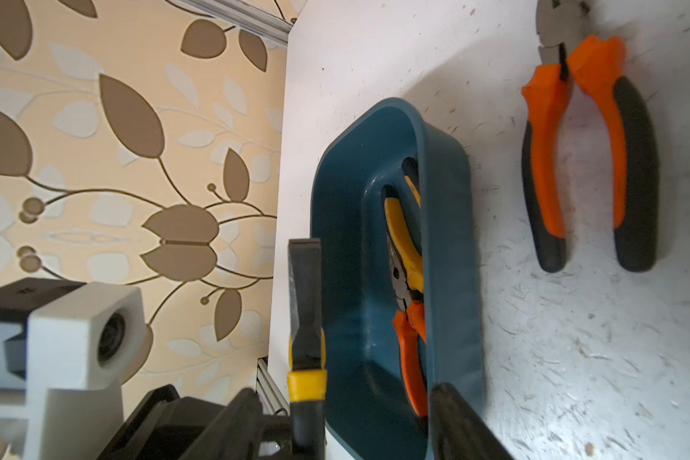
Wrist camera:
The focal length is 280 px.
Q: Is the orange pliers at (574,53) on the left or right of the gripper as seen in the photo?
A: right
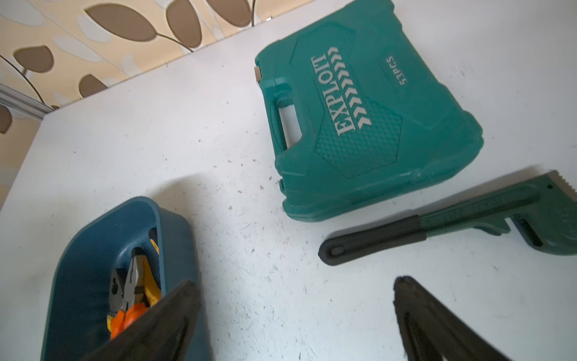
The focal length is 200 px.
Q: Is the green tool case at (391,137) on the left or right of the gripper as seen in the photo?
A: right
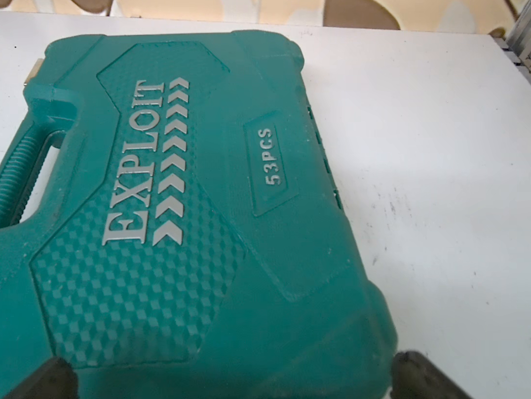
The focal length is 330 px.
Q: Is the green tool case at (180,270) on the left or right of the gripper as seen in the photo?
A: left
